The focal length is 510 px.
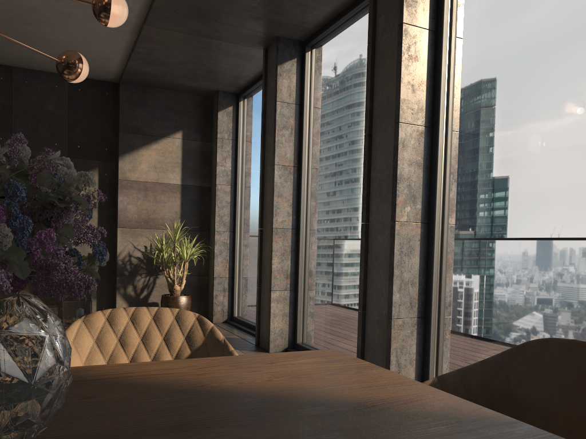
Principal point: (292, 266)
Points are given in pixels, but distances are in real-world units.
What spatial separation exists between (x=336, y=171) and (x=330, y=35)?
4.02 feet

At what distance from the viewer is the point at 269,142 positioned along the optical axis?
16.4 ft

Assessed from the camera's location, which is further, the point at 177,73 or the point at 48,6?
the point at 177,73

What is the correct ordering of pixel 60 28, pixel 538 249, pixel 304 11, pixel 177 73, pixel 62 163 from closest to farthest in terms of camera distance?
1. pixel 62 163
2. pixel 538 249
3. pixel 304 11
4. pixel 60 28
5. pixel 177 73

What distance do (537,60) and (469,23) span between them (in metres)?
0.60

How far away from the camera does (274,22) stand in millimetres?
4458

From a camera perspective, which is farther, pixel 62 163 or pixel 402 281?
pixel 402 281

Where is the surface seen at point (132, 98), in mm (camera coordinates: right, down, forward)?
(-2016, -2102, 6348)

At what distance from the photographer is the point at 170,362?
3.59 feet

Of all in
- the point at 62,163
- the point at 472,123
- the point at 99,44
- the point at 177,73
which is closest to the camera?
the point at 62,163

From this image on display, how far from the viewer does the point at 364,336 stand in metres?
3.43

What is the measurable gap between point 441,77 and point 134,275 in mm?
4631

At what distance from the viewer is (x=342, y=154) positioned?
4.25m

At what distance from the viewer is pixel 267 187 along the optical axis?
5.03m

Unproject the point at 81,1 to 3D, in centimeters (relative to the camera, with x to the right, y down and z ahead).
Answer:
(-113, -142, 271)

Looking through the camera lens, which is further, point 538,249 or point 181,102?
point 181,102

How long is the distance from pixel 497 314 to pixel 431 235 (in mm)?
666

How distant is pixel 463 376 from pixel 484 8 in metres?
2.44

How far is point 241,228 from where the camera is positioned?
6.52 meters

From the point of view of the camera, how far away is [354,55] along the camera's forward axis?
13.4 ft

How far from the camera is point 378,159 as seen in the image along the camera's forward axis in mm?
3314

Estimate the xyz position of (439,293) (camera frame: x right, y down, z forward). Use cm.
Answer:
(92, 17, 316)

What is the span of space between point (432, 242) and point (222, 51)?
3286mm
